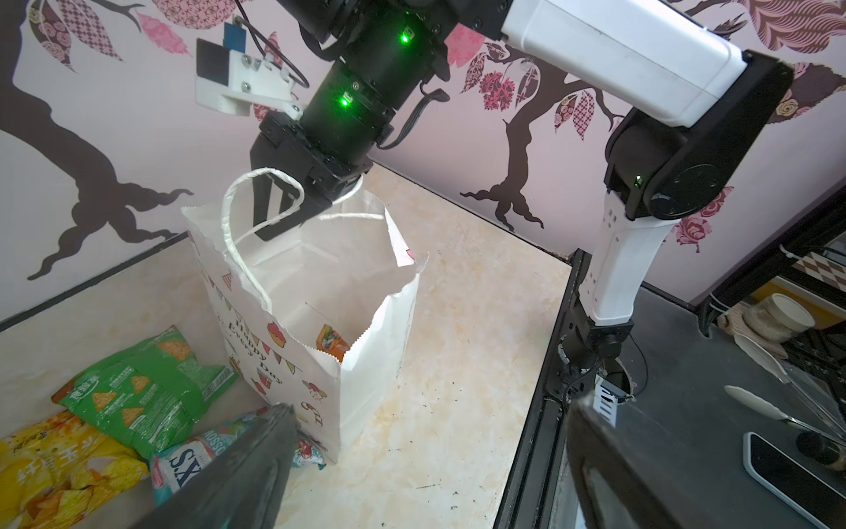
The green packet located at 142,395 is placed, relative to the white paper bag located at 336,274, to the left in this shot.
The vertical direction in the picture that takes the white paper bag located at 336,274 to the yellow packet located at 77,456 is down.
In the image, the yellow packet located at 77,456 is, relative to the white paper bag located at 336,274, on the left.
